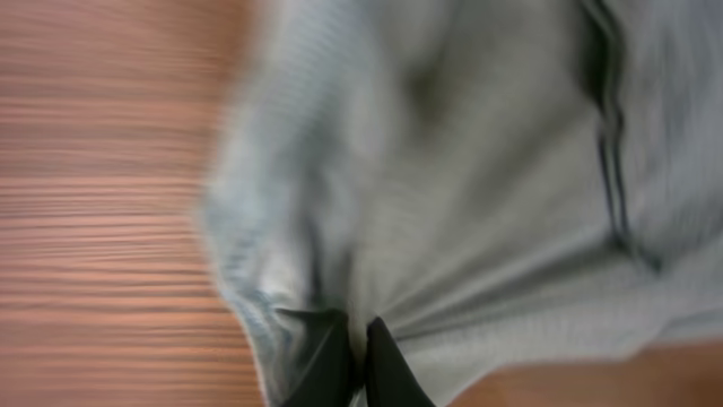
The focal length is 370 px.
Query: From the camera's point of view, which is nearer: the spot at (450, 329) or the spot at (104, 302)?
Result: The spot at (104, 302)
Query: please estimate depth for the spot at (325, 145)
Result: Approximately 0.111 m
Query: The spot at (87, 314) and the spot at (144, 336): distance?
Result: Approximately 0.020 m
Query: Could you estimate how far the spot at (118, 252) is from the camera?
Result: Approximately 0.115 m
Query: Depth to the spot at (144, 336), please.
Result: Approximately 0.135 m
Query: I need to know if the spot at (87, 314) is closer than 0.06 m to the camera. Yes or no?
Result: No
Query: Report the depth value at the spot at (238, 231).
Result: Approximately 0.119 m
